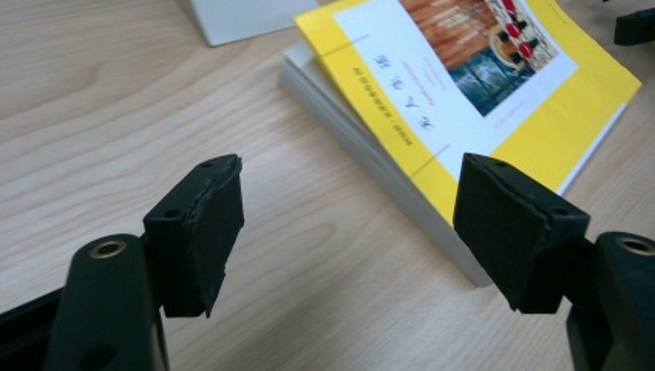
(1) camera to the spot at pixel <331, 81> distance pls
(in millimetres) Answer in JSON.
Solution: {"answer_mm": 169}
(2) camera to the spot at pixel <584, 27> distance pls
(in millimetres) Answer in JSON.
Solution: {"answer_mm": 305}
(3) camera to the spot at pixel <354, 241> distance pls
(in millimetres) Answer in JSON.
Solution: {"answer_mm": 155}
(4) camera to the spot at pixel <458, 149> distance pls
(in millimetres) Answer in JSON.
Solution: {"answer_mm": 170}
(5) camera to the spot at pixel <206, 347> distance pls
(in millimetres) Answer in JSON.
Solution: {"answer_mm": 122}
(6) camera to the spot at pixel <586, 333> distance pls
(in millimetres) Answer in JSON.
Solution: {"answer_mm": 63}
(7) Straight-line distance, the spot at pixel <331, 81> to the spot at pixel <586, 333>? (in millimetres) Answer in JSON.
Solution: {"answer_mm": 141}
